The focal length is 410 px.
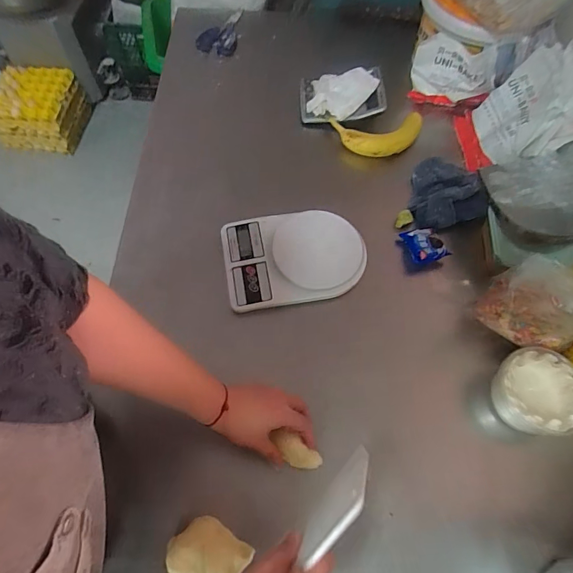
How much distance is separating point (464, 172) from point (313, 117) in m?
0.304

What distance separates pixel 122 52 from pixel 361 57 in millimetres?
1165

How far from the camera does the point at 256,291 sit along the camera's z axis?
638mm

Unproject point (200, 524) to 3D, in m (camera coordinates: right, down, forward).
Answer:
(-0.100, 0.277, 0.480)

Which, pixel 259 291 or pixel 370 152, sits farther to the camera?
pixel 370 152

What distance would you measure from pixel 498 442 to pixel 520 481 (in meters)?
0.054

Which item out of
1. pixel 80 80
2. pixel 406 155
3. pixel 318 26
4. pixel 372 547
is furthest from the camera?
pixel 80 80

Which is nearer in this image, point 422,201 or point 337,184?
point 422,201

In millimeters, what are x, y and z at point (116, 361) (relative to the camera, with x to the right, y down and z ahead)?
(-164, 73, 398)

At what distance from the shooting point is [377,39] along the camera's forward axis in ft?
3.398

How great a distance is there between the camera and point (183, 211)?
85.0 centimetres

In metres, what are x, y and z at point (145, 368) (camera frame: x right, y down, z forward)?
(-0.140, 0.082, 0.411)

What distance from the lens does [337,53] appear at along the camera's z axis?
1.076 meters

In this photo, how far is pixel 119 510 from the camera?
0.515 metres

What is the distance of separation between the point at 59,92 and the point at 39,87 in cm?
10.2

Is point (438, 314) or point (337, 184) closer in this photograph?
point (438, 314)

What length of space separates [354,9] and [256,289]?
767mm

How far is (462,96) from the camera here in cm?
83.1

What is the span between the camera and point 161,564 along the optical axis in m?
0.485

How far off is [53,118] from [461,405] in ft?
5.643

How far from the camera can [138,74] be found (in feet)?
5.887

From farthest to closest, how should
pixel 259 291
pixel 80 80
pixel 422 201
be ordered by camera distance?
1. pixel 80 80
2. pixel 422 201
3. pixel 259 291

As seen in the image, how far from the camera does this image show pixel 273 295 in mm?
630
